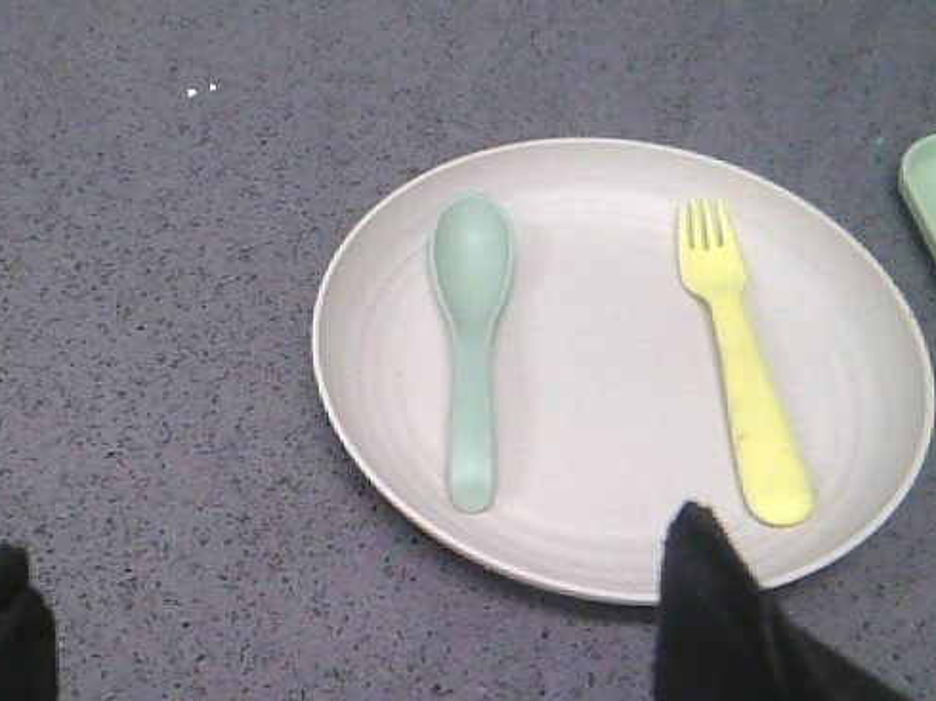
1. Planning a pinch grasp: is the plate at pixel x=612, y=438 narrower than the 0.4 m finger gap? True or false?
true
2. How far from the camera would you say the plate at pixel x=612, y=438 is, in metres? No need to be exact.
about 0.36 m
